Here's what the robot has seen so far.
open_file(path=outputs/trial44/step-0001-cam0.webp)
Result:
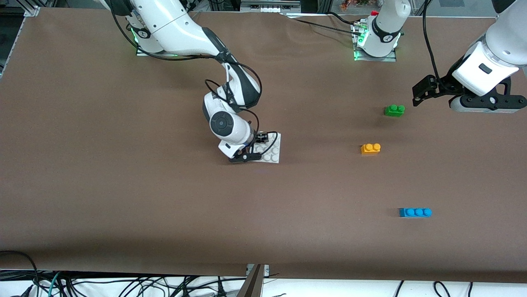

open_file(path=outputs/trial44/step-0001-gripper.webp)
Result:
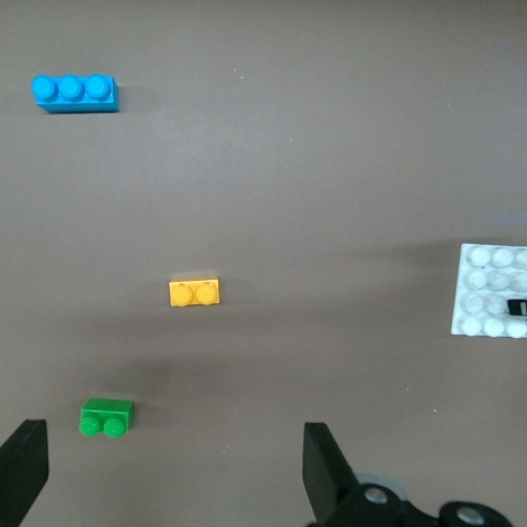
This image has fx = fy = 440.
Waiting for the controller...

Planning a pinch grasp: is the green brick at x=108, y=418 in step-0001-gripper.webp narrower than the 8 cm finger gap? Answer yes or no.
yes
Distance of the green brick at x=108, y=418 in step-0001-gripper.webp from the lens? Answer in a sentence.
By my estimate, the green brick at x=108, y=418 in step-0001-gripper.webp is 56.2 cm from the camera.
